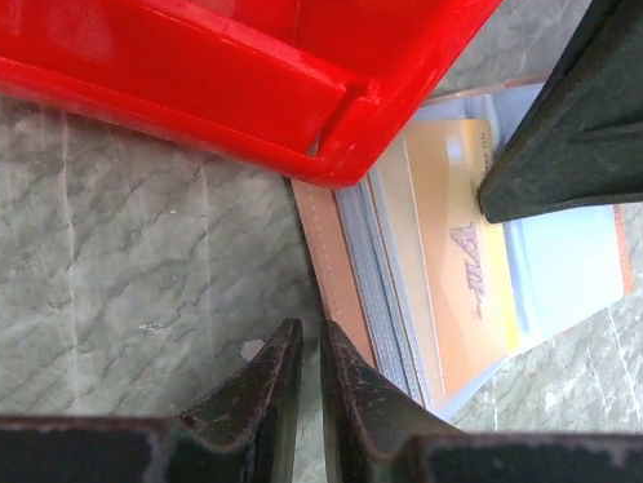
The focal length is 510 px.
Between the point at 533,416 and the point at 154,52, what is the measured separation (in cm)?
20.2

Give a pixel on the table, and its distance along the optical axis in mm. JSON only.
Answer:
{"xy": [71, 239], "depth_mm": 121}

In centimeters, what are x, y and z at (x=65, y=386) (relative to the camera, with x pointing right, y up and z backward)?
(-6.3, -3.5, -12.0)

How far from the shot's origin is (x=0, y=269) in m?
0.113

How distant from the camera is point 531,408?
0.212 metres

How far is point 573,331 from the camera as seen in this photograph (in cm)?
22.6

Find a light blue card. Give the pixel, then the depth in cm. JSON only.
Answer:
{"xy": [561, 265], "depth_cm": 19.8}

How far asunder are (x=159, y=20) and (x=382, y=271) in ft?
0.312

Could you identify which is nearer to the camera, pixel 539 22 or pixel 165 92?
pixel 165 92

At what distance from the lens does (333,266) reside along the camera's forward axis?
0.151m

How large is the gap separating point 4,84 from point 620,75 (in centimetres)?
14.6

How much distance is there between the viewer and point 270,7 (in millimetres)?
147

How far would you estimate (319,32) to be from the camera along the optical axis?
0.137 meters

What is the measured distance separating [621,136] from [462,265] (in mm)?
59

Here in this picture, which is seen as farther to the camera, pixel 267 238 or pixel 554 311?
pixel 554 311

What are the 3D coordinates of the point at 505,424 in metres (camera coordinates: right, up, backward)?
(0.075, -0.075, -0.203)

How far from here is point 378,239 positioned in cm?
15.4

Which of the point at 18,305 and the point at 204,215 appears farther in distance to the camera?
the point at 204,215

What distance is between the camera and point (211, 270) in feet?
0.457
